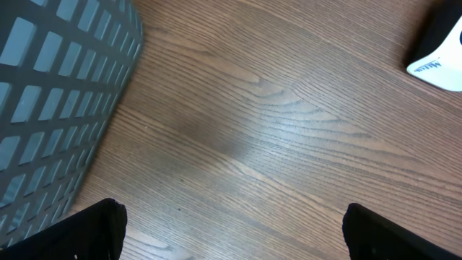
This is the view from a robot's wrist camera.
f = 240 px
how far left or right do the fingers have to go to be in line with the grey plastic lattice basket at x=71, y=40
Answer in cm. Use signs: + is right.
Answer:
-11.5
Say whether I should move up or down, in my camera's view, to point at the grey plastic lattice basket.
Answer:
up
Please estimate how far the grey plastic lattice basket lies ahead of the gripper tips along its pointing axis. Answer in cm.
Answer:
10.6
